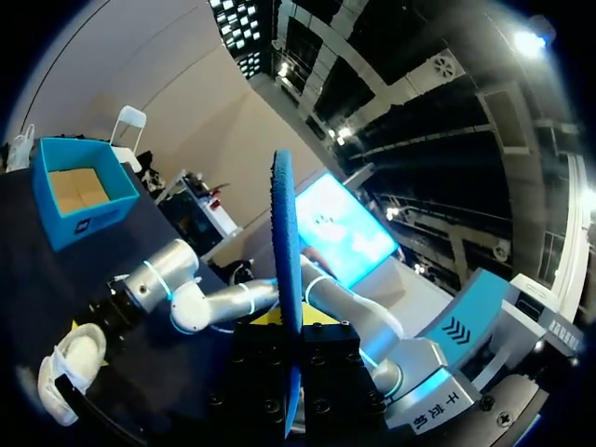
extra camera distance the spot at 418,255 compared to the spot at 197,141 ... 467 centimetres.
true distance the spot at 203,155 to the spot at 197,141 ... 21 centimetres.
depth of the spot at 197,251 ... 164 centimetres.
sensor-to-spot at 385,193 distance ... 710 centimetres.
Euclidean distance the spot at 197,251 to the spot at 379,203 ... 721 centimetres.
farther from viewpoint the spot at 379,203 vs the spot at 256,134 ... The spot at 379,203.
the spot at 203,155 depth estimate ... 207 centimetres.
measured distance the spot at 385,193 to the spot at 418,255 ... 284 centimetres.
